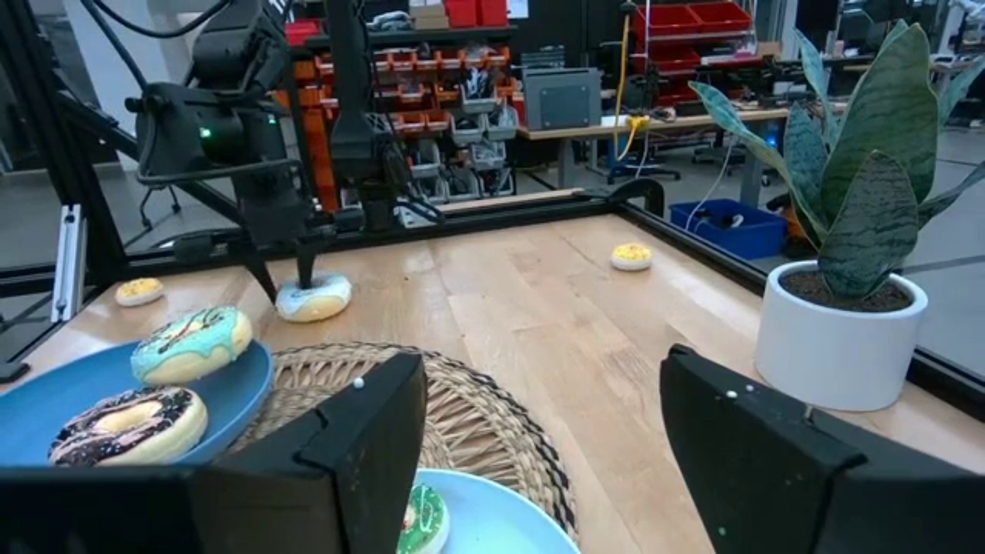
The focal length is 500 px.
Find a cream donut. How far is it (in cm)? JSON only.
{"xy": [305, 305], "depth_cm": 50.9}
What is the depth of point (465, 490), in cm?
26.6
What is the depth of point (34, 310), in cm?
58.4
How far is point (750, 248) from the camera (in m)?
2.660
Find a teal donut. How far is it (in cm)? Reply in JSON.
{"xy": [196, 333], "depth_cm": 35.9}
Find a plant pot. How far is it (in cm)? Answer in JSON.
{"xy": [833, 353], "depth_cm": 32.8}
